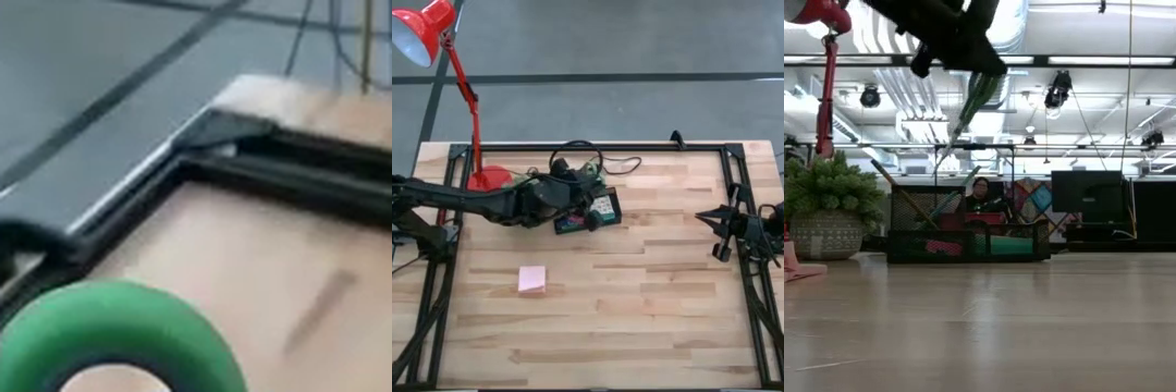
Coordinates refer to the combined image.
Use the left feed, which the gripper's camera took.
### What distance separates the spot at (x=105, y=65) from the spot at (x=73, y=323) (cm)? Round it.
275 cm

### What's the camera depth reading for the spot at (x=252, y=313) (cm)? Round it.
53 cm

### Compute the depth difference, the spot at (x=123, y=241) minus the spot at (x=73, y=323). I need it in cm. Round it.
50 cm

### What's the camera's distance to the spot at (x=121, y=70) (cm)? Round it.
275 cm

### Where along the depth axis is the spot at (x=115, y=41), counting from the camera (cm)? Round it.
295 cm

